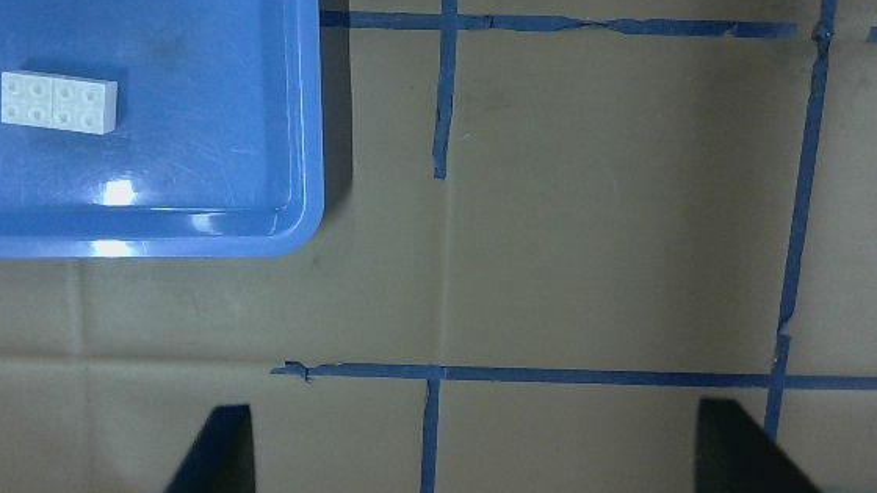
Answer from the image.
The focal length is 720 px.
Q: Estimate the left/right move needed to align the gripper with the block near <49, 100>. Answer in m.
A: 0.242 to the left
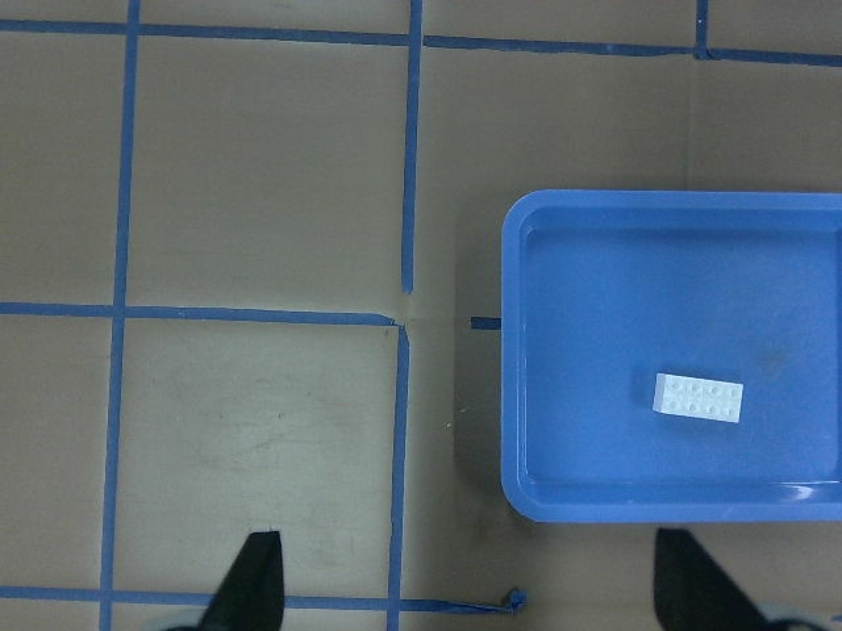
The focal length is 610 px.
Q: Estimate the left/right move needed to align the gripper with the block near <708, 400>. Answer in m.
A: 0.220 to the right
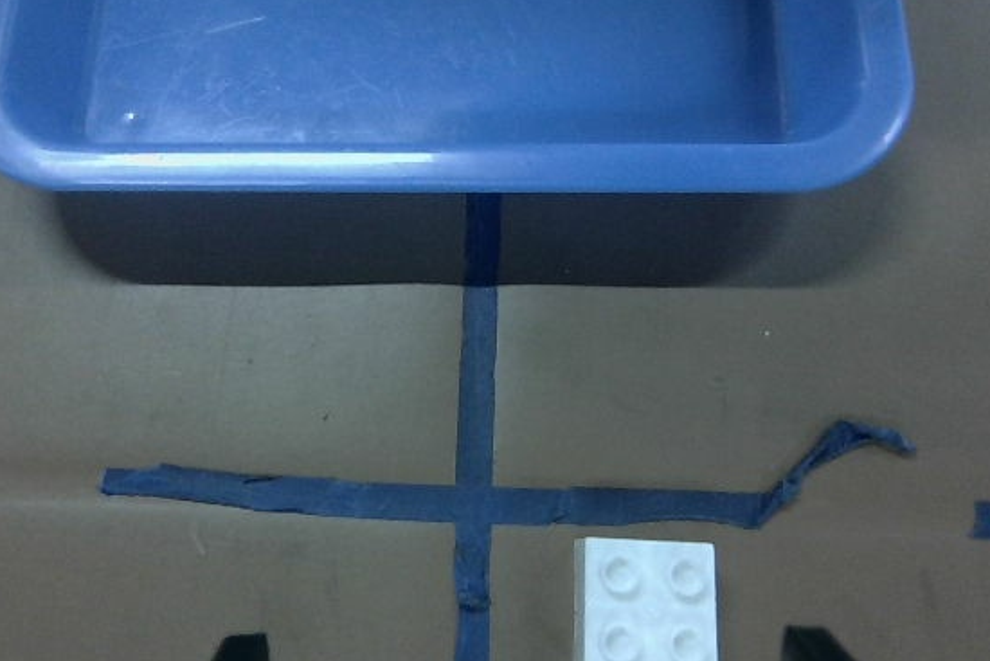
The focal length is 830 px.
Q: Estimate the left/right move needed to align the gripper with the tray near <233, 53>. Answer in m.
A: 0.085 to the left
